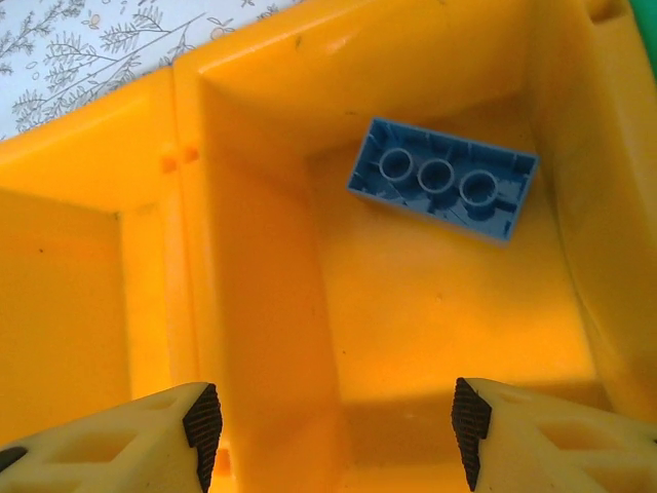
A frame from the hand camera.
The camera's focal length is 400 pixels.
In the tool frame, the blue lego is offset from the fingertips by 4.9cm right, 3.1cm up and 7.1cm forward.
